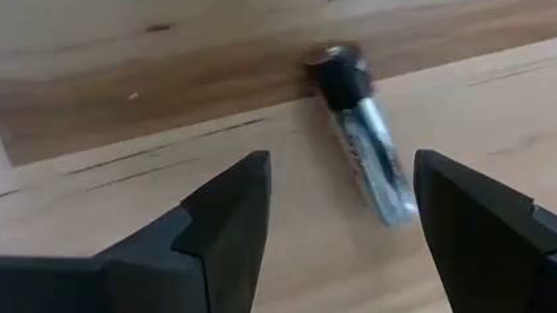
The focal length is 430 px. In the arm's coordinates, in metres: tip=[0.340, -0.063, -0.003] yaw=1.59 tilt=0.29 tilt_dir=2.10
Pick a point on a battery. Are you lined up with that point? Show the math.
Battery: at (362, 132)
Going straight down, the gripper lands at: (336, 157)
Offset right in the image ≈ 0.004 m
Offset up in the image ≈ 0.009 m
Image right, in the arm's axes = (cos(yaw), sin(yaw)) = (cos(1.59), sin(1.59)) = (-0.019, 1.000)
Image up, in the arm's axes = (-sin(yaw), cos(yaw)) = (-1.000, -0.019)
Move = offset right · image right + offset up · image up = 0.004 · (-0.019, 1.000) + 0.009 · (-1.000, -0.019) = (-0.009, 0.004) m
New position = tip + move = (0.340, -0.063) + (-0.009, 0.004) = (0.331, -0.059) m
Distance to move = √((-0.009)² + 0.004²) = 0.010 m
Lined up (within 0.02 m)? 0.010 < 0.02, so yes
